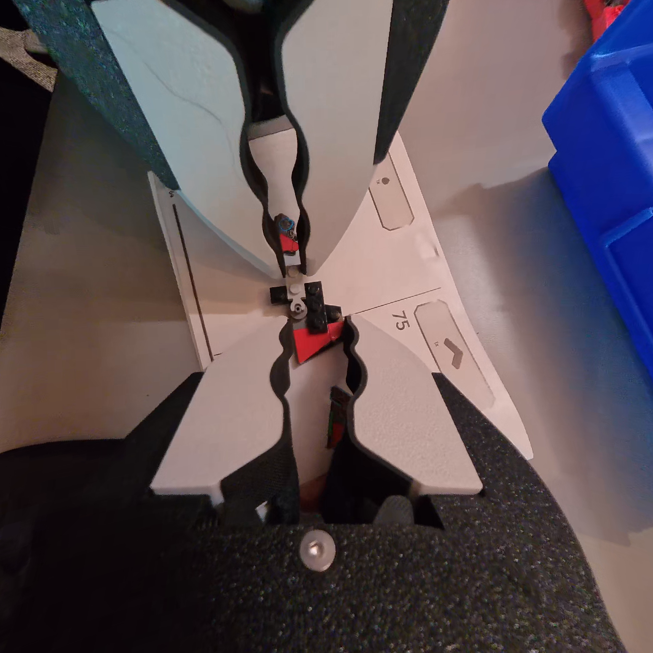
[request] Camera distance of the blue plastic bin at <629, 171>? Roughly is fine.
[reply] about 5 in
[request] Who's farther from the camera here, the spot at pixel <497, 278> or the spot at pixel <309, 448>?
[reply] the spot at pixel <497, 278>
[request] Compare the depth of the spot at pixel <567, 177> and the spot at pixel <286, 568>; which is closer to the camera?
[reply] the spot at pixel <286, 568>
[request] Where along the depth axis is the spot at pixel <591, 120>, counting from the camera? Roughly is fine.
[reply] about 5 in
[request] What is the direct line distance between the spot at pixel <286, 568> and the blue plastic bin at <629, 171>? Roughly is fine.
[reply] about 6 in
[request] Depth to the spot at pixel <143, 163>, please. Roughly is fine.
[reply] about 7 in
[request] what is distance of the spot at pixel <206, 117> to the camera
Roughly is fine.
[reply] about 3 in
